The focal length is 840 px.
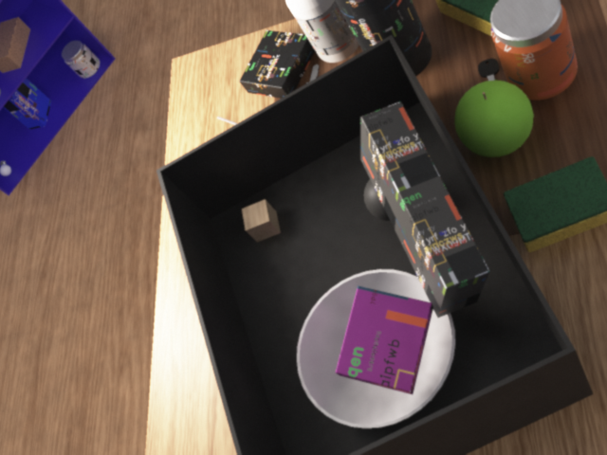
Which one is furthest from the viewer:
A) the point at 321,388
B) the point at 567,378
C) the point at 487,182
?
the point at 487,182

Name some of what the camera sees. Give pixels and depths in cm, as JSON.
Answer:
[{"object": "box", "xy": [277, 63], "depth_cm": 107.9}, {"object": "sponge", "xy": [561, 204], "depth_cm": 83.0}, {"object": "cube", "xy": [261, 221], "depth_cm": 96.5}]

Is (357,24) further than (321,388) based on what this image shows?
Yes

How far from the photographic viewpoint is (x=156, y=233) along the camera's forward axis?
2249 mm

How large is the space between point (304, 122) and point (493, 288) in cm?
28.4

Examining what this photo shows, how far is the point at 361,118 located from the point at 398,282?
0.18 metres

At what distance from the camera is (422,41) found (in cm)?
99.0

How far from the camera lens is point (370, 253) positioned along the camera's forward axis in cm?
92.3

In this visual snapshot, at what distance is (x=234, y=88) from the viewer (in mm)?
1132

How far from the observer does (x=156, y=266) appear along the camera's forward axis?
7.204ft

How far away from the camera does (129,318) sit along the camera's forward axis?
7.063 feet

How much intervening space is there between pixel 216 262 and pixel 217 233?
0.205 feet

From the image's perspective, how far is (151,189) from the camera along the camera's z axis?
91.81 inches

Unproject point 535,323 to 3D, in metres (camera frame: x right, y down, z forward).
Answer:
(0.224, 0.093, 0.813)

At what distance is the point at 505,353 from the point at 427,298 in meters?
0.09

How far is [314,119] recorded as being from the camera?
37.71 inches

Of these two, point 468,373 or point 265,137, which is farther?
point 265,137

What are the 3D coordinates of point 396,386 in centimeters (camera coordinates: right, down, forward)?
(8.5, 14.5, 76.6)
